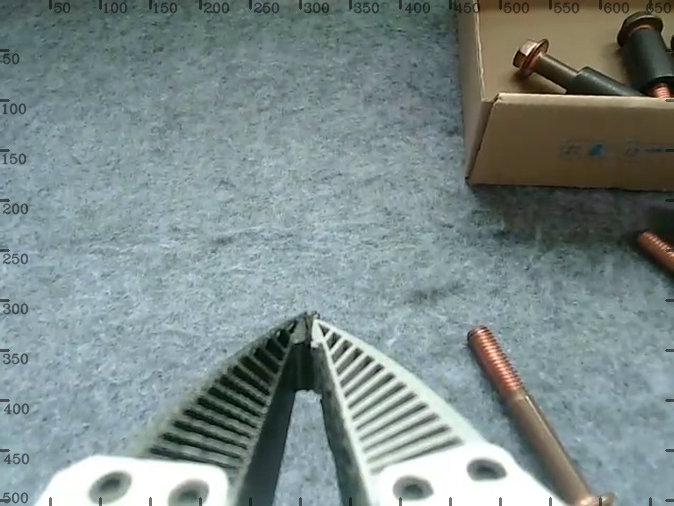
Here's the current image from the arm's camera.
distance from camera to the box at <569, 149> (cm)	19.4
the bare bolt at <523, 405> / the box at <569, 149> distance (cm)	10.4
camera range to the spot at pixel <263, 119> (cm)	25.5
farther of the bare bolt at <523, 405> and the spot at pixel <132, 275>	spot at pixel <132, 275>
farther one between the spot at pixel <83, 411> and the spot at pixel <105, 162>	spot at pixel <105, 162>
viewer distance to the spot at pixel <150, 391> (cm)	18.6
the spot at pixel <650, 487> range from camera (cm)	15.7
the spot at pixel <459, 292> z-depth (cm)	19.7
